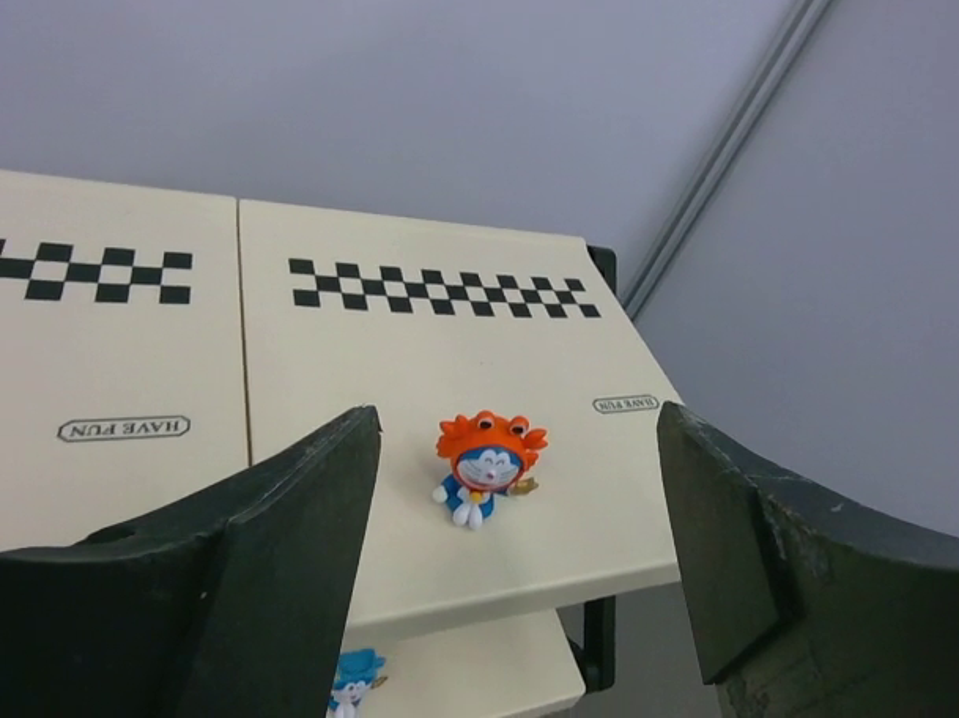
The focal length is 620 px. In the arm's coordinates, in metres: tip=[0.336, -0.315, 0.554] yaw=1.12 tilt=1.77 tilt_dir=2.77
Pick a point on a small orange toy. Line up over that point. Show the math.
Small orange toy: pixel (492, 449)
Spot straight below the gripper: (411, 621)
Offset right in the picture ≈ 0.012 m
Offset up in the picture ≈ 0.047 m
Picture right, in the arm's axes = (cos(yaw), sin(yaw)) = (cos(1.12), sin(1.12)) = (0.436, 0.900)
Picture up, in the arm's axes = (-sin(yaw), cos(yaw)) = (-0.900, 0.436)
Move = offset right × picture right + offset up × picture up = 0.012 × (0.436, 0.900) + 0.047 × (-0.900, 0.436) = (-0.037, 0.031) m
Goal = tip + move = (0.336, -0.315) + (-0.037, 0.031) = (0.299, -0.284) m
Distance to move = √((-0.037)² + 0.031²) = 0.048 m
Lined up before moving (within 0.02 m)? 0.048 ≥ 0.02, so no
